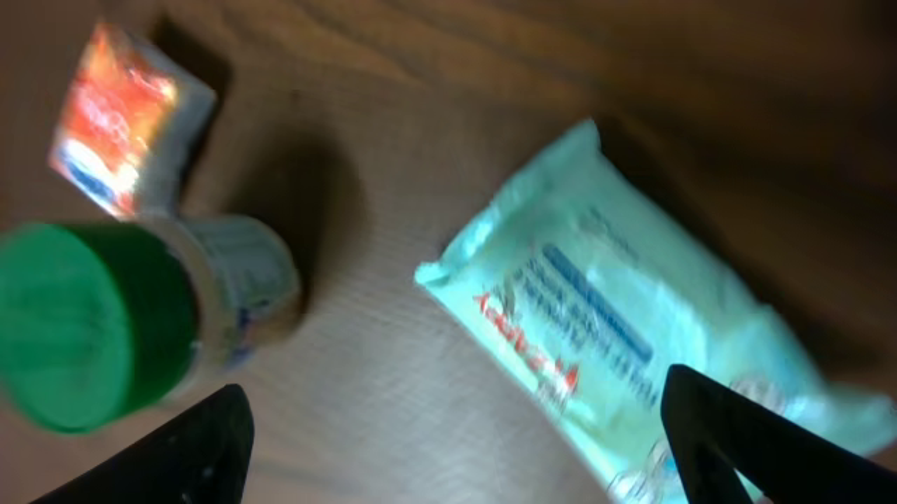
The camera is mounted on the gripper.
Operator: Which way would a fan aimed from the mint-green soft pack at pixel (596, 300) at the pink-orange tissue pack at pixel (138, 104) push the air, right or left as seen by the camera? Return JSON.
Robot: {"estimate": "left"}
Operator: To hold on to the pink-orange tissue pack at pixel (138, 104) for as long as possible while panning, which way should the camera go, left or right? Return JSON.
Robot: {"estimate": "left"}
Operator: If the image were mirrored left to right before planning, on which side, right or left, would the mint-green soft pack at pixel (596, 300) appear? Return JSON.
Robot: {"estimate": "left"}
